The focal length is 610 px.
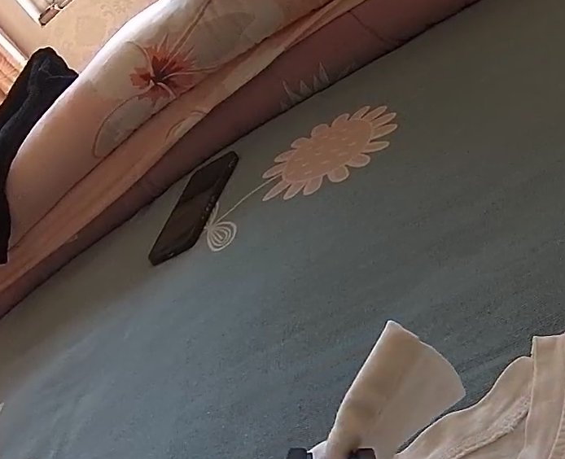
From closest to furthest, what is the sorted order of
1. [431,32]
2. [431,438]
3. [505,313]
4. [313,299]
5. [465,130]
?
[431,438], [505,313], [313,299], [465,130], [431,32]

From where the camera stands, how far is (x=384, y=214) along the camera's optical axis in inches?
17.75

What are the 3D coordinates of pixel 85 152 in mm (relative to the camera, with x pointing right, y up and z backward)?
(-269, 110, -798)

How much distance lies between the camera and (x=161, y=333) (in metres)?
0.523

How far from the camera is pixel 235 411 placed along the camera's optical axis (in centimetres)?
37.9

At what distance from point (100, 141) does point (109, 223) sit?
0.125 m

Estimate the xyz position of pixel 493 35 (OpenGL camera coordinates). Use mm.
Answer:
(213, 208, -583)

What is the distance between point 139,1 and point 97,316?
74.00 inches

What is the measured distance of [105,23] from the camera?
2248 millimetres

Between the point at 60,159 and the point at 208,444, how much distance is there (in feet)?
1.824

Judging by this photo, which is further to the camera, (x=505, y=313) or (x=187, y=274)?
(x=187, y=274)

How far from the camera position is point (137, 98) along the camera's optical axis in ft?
2.502

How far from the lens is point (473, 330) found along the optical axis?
1.018 ft

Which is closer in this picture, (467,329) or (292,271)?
(467,329)

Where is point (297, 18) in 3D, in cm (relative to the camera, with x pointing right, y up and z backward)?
(1.5, 26.3, -72.2)

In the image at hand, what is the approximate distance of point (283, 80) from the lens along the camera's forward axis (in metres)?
0.754

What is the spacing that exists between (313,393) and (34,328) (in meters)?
0.558

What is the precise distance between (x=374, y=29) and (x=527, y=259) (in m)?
0.476

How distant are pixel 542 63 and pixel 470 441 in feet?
1.187

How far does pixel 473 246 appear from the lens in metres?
0.360

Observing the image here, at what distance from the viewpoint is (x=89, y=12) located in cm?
223.2

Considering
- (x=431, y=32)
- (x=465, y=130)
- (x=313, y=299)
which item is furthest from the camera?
(x=431, y=32)

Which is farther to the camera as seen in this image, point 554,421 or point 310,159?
point 310,159
